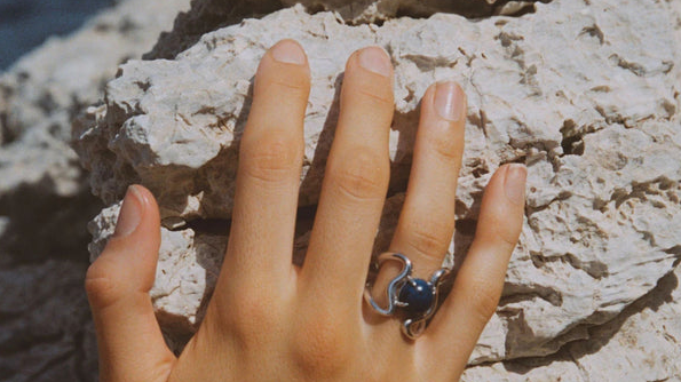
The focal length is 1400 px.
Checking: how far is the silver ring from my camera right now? 45.1 cm
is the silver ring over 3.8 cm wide No
